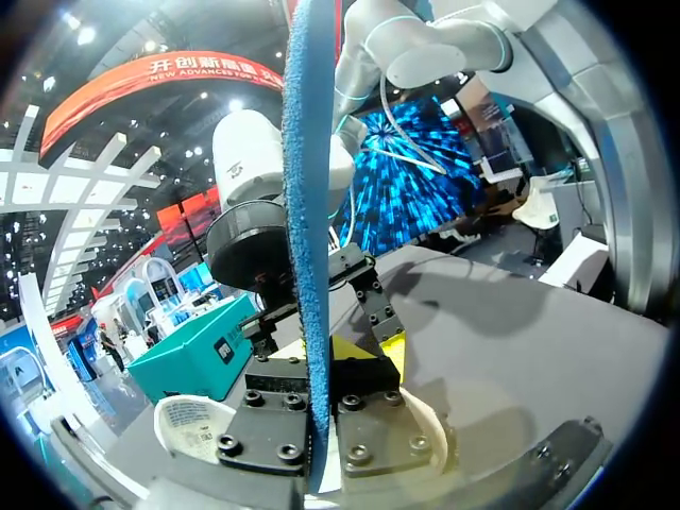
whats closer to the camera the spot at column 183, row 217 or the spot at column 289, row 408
The spot at column 289, row 408

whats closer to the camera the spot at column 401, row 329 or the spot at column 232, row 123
The spot at column 401, row 329

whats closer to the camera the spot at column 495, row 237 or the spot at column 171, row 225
The spot at column 495, row 237

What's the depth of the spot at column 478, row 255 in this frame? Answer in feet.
6.9 ft

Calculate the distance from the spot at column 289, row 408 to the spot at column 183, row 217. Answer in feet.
23.5 ft

